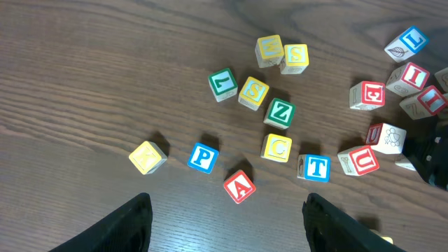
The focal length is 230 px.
The yellow cube at (277,143) — how wide is it in reality?
Answer: Approximately 3.3 centimetres
The yellow block at (269,45) — how wide is it in reality?
Answer: Approximately 3.0 centimetres
